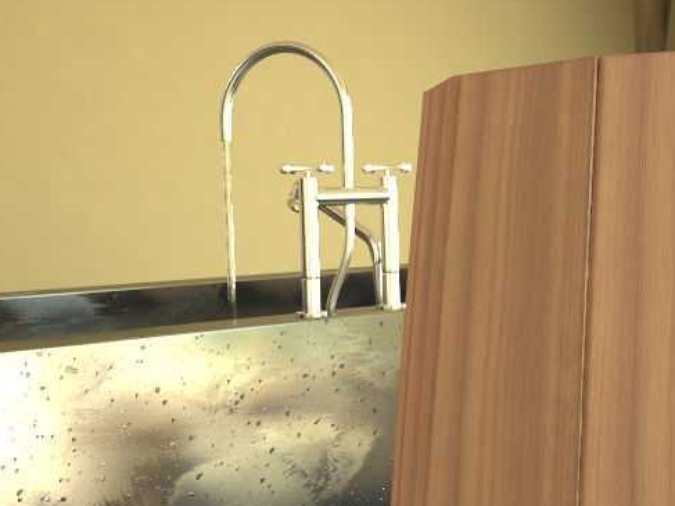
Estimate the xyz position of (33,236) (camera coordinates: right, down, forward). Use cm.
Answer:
(-125, -7, 522)

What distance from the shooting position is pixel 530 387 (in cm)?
28

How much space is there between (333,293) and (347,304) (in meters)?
1.11

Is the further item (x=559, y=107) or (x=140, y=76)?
(x=140, y=76)

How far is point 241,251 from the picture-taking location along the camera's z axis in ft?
19.0

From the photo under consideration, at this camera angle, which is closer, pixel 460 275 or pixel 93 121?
pixel 460 275

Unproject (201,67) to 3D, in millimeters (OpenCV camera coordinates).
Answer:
(-606, -836, 5644)

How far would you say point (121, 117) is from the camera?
543cm

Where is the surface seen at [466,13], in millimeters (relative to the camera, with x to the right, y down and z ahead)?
(686, -1272, 6518)

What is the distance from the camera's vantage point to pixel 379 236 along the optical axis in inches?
245

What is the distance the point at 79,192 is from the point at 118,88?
19.1 inches

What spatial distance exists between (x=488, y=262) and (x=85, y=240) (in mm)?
5175

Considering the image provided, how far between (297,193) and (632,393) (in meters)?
1.97

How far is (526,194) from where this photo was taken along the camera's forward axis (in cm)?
28

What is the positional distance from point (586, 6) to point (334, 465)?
5520 mm

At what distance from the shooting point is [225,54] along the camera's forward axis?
18.7 ft

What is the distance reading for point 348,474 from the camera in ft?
6.63

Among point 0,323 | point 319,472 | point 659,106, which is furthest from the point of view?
point 0,323

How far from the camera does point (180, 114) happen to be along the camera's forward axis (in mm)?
5588

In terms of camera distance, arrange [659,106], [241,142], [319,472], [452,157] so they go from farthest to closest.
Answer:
[241,142] > [319,472] > [452,157] > [659,106]

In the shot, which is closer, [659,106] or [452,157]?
[659,106]

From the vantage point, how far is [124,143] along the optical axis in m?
5.44

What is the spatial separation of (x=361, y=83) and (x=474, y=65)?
76 centimetres
